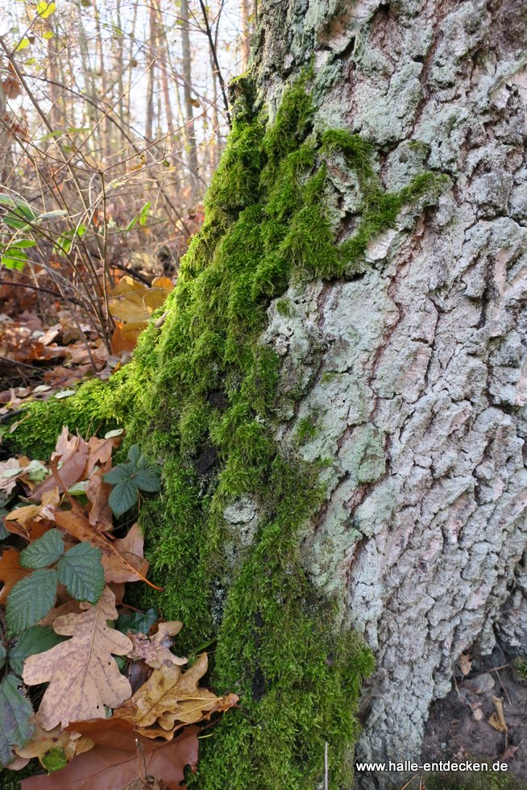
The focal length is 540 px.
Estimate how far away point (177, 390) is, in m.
0.483
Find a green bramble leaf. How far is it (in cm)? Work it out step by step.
Position in the image: (131, 480)
Endpoints: (112, 509), (147, 458)
Apparent size = sqrt((147 - 112)^2 + (509 - 458)^2) = 62 px
Actual size ≈ 5.5 cm
Distance from the camera = focal length * actual size / apparent size = 540 * 5.5 / 62 = 47.9 cm
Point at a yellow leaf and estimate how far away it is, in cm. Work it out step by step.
Position in the image: (173, 698)
Endpoints: (114, 713), (234, 695)
Apparent size = sqrt((234 - 114)^2 + (713 - 695)^2) = 121 px
Actual size ≈ 9.1 cm
Distance from the camera = focal length * actual size / apparent size = 540 * 9.1 / 121 = 40.6 cm
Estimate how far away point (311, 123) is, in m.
0.414
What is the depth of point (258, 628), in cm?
41.7
